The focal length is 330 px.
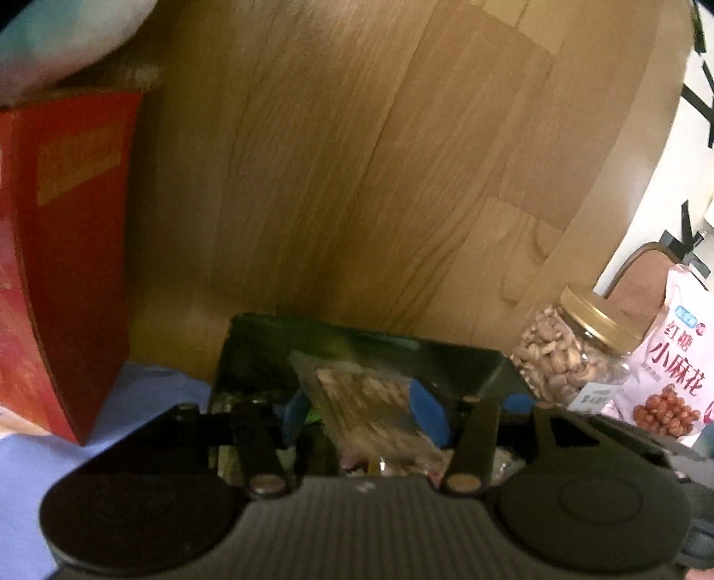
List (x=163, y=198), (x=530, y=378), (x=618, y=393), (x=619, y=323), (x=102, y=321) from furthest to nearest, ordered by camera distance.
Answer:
1. (x=618, y=393)
2. (x=530, y=378)
3. (x=619, y=323)
4. (x=163, y=198)
5. (x=102, y=321)

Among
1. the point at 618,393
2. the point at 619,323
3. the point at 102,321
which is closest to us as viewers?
the point at 102,321

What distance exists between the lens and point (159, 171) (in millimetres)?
178

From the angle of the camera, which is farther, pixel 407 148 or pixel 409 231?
pixel 409 231

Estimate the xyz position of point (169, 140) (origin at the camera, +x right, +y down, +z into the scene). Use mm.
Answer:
(-127, -107, 168)

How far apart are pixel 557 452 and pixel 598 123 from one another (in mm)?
251

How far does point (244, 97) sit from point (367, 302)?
17.9cm

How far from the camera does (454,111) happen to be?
17.9 centimetres

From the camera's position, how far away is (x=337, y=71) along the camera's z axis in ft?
0.525

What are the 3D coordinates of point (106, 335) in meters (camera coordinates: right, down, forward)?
(-0.168, 0.019, 0.167)

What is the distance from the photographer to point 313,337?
0.193 metres

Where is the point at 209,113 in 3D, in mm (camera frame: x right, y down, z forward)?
(-97, -120, 164)

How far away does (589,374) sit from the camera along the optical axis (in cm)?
21.7

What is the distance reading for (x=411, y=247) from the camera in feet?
0.792

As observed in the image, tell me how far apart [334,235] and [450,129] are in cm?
10.8

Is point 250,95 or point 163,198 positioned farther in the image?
point 163,198

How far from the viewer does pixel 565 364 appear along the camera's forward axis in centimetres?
22.9

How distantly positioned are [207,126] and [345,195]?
10.3cm

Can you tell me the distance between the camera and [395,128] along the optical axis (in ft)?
0.608

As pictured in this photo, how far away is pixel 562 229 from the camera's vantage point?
0.242 m

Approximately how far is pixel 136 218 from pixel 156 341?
0.325 feet

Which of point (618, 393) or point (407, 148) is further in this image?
point (618, 393)

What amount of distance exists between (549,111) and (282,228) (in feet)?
0.681
